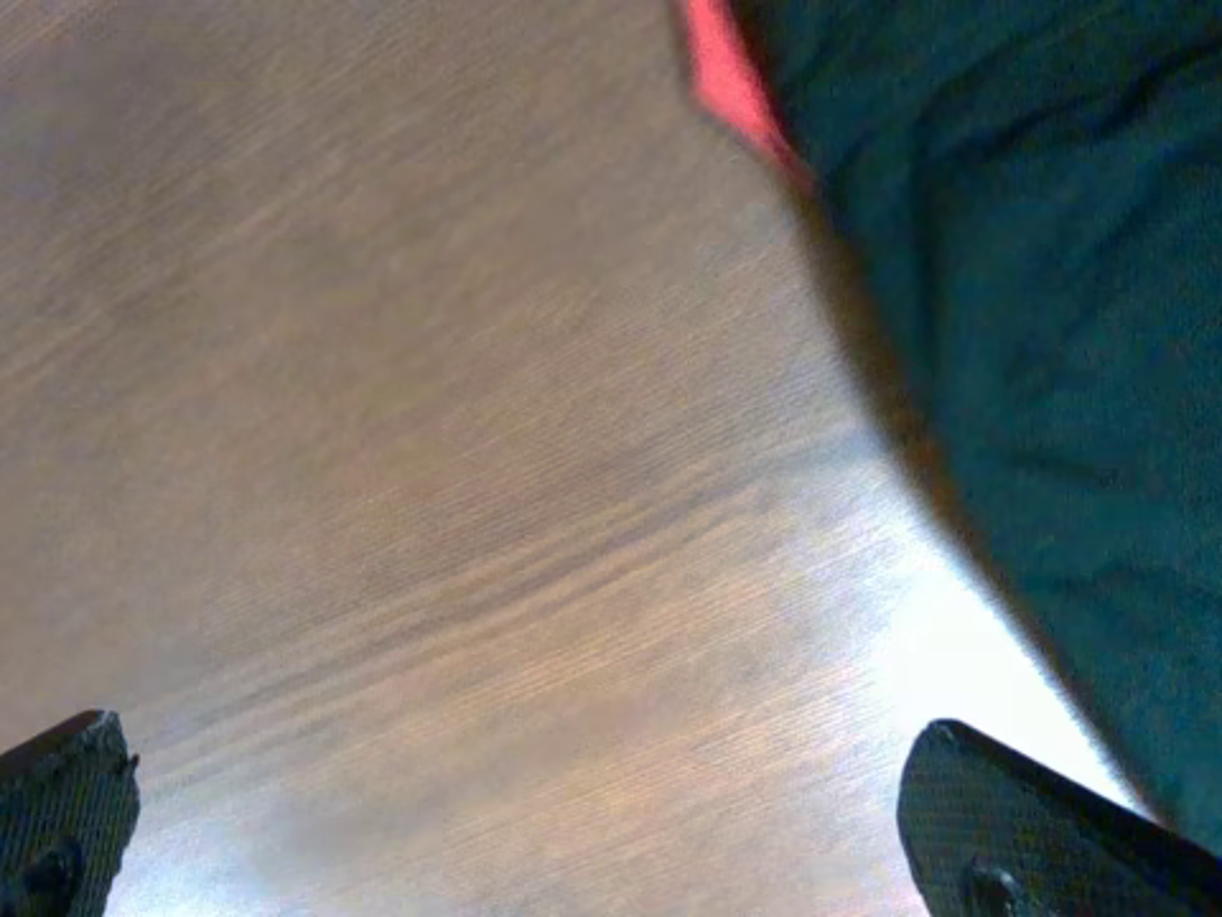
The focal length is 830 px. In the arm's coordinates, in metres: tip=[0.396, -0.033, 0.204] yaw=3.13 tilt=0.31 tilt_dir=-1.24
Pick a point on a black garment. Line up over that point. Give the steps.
Black garment: at (1070, 151)
Going straight down, the gripper lands at: (581, 469)
Error right in the image ~ 0.142 m
Error up in the image ~ 0.103 m
Image right, in the arm's axes = (cos(yaw), sin(yaw)) = (cos(3.13), sin(3.13)) = (-1.000, 0.012)
Image up, in the arm's axes = (-sin(yaw), cos(yaw)) = (-0.012, -1.000)
Move = error right * image right + error up * image up = 0.142 * (-1.000, 0.012) + 0.103 * (-0.012, -1.000) = (-0.143, -0.101) m
Goal = tip + move = (0.396, -0.033) + (-0.143, -0.101) = (0.253, -0.134) m
Distance to move = sqrt((-0.143)**2 + (-0.101)**2) = 0.175 m
Lined up before moving (within 0.02 m)? 0.175 >= 0.02, so no
